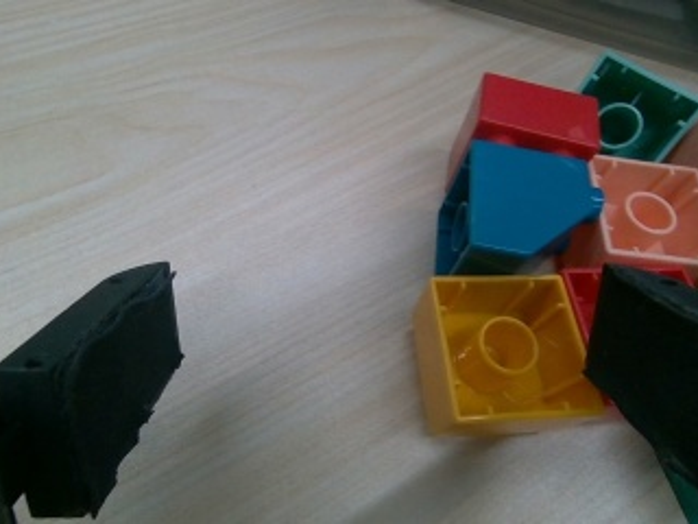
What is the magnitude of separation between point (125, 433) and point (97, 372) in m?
0.013

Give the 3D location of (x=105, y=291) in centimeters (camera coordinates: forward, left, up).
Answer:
(7.8, 4.1, -0.5)

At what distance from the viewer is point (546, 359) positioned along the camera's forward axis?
109 mm

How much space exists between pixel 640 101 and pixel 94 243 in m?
0.164

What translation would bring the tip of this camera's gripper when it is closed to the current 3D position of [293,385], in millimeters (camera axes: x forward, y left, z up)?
(2, 21, -23)

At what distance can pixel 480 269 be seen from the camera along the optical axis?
0.112 metres

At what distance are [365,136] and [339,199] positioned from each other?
27 millimetres

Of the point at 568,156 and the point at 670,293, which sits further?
the point at 568,156

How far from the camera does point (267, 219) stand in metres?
0.138

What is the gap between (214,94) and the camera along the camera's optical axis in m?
0.159

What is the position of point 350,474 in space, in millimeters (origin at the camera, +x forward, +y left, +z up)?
(107, 0, -48)

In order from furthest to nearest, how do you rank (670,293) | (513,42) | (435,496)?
(513,42), (435,496), (670,293)

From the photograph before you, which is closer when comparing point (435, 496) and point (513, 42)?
point (435, 496)

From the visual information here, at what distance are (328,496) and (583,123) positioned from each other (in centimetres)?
11.2

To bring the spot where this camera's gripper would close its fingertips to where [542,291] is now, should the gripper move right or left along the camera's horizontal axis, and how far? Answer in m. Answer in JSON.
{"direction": "right", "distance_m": 0.037}

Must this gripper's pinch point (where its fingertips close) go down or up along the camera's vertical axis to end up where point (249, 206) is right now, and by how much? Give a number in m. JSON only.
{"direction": "up", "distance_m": 0.024}

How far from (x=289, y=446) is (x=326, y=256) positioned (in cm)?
5.1

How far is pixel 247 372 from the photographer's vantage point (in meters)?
0.116

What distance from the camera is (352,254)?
135 mm

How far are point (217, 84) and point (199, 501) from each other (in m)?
0.129

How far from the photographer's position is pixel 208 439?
0.108 meters

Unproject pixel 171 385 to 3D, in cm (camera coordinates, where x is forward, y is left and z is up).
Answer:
(11.4, 4.3, -3.0)

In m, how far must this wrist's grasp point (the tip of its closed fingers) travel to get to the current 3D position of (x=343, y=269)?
0.021

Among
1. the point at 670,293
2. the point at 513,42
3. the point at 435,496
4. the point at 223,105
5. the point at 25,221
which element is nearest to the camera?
the point at 670,293

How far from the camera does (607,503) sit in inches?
4.31

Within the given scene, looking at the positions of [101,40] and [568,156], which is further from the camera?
[101,40]

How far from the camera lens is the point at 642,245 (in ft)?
0.400
